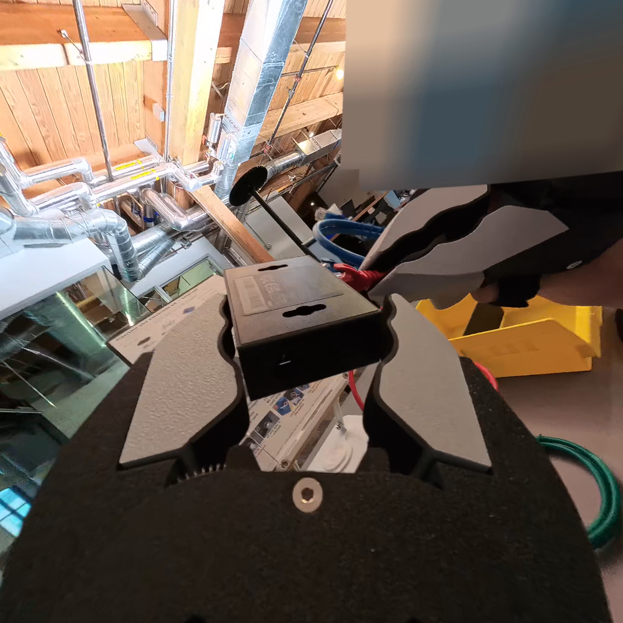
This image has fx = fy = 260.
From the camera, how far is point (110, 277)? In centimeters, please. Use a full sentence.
Point (110, 277) lies at roughly 260.2 centimeters from the camera.
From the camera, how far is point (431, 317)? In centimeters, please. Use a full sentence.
Point (431, 317) lies at roughly 64.1 centimeters from the camera.
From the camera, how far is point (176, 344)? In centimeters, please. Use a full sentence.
Point (176, 344) lies at roughly 9.0 centimeters from the camera.
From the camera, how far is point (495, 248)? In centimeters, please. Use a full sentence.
Point (495, 248) lies at roughly 12.6 centimeters from the camera.
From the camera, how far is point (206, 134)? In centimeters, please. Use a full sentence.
Point (206, 134) lies at roughly 310.0 centimeters from the camera.
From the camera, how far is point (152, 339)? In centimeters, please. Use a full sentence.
Point (152, 339) lies at roughly 53.2 centimeters from the camera.
